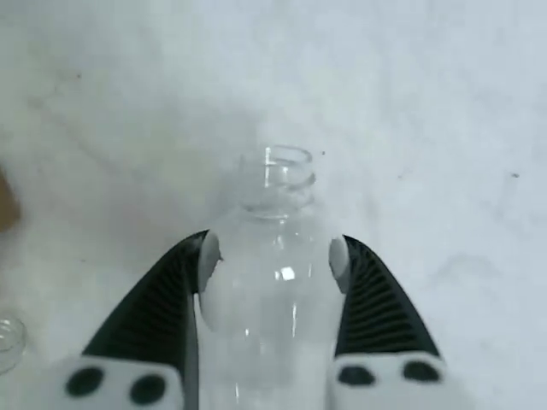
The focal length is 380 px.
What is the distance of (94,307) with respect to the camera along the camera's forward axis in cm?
14.8

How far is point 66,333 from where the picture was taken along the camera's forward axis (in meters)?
0.153

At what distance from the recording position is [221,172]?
12.8cm

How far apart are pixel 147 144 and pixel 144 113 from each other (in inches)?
0.40

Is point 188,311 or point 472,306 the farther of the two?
point 472,306

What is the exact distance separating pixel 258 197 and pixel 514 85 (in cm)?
8.4

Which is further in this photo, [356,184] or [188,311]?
[356,184]

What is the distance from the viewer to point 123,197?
0.132 m

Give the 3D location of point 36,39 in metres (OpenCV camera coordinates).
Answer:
(-0.072, -0.049, 0.114)

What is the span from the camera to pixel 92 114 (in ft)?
0.399

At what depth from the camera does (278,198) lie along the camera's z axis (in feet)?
0.410

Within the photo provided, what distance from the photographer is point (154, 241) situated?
138 mm

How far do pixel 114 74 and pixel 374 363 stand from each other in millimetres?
107

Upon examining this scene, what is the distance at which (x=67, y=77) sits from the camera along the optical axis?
0.118m

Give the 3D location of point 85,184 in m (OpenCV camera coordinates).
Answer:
(-0.066, -0.007, 0.131)

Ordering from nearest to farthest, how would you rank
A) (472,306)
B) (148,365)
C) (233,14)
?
(148,365)
(233,14)
(472,306)

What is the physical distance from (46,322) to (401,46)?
16.1 cm

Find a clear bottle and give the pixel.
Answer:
[287,184]
